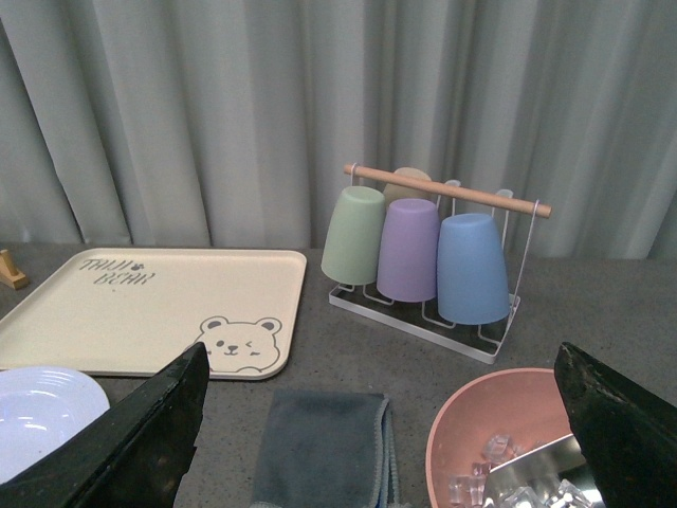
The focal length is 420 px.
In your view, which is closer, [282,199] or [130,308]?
[130,308]

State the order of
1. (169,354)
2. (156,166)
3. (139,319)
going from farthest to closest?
1. (156,166)
2. (139,319)
3. (169,354)

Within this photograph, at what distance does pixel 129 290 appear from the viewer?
62.7 cm

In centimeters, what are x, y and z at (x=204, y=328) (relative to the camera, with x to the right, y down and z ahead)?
(-17.4, 9.0, 54.6)

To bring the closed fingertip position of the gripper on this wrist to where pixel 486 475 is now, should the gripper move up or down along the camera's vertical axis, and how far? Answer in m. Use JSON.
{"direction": "down", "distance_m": 0.144}

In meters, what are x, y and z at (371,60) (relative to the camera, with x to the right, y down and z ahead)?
(0.046, -0.277, 0.585)

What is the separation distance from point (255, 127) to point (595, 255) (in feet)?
1.98

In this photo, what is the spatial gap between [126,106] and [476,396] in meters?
0.59

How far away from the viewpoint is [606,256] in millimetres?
718

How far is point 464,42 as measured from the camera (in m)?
0.59

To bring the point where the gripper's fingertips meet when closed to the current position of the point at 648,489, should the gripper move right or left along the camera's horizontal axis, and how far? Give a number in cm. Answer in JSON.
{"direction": "right", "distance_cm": 4.7}

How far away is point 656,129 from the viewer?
615 mm

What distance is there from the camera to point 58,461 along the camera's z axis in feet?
0.21

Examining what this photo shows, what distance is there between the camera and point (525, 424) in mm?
351

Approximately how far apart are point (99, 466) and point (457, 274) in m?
0.42

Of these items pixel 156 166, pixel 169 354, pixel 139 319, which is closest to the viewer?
pixel 169 354

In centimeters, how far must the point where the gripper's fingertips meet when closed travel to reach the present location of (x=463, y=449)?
28.1

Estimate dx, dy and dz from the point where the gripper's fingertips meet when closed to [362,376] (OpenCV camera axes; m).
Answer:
(0.018, 0.109, 0.373)

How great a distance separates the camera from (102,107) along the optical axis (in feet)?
2.08

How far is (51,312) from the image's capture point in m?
0.58

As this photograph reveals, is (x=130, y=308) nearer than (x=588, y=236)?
Yes

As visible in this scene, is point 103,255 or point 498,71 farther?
point 103,255

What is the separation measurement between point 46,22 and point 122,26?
105mm

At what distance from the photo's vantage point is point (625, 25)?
0.54 m

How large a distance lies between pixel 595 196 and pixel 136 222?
0.76 metres

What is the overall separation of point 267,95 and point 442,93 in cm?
25.1

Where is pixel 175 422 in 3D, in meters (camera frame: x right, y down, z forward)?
(-0.032, 0.032, 0.081)
